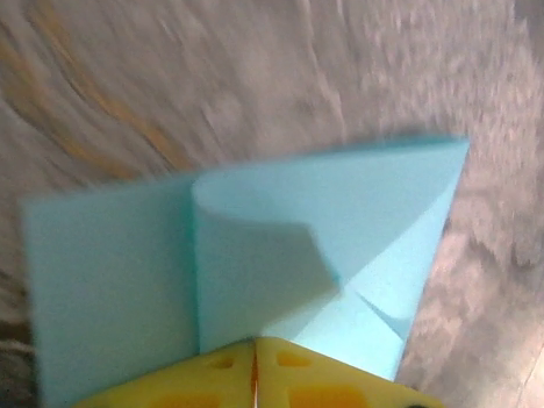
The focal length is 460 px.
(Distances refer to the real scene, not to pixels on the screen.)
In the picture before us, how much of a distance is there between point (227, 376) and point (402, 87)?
65 mm

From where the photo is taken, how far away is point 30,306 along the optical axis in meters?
0.058

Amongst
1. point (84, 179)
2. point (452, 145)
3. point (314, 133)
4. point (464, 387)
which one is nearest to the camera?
point (84, 179)

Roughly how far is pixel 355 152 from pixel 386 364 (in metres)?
0.075

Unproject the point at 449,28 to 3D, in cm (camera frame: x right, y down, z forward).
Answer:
(3.7, -3.7, 9.7)

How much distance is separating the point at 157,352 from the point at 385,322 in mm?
71

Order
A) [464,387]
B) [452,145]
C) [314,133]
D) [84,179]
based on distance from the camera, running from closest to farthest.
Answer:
1. [84,179]
2. [314,133]
3. [452,145]
4. [464,387]

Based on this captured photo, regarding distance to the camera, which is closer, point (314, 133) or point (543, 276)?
point (314, 133)

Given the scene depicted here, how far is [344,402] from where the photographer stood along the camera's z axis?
0.236ft

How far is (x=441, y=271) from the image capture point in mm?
142

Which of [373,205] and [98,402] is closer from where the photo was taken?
[98,402]

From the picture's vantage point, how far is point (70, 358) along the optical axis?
65mm

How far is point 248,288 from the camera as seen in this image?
84 millimetres

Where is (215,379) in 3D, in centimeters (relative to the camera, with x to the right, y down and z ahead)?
(-0.9, 2.8, 7.2)

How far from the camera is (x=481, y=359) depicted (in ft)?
0.679

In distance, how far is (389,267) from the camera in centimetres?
11.7

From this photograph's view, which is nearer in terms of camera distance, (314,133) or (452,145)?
(314,133)

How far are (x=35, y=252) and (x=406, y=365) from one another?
5.08 inches

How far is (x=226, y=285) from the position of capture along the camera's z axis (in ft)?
0.263

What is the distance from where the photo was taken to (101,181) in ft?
0.192

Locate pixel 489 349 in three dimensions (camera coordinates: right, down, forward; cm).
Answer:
(9.6, 6.4, 20.9)

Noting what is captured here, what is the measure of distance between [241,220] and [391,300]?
2.50 inches

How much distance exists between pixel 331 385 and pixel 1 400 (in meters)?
0.048
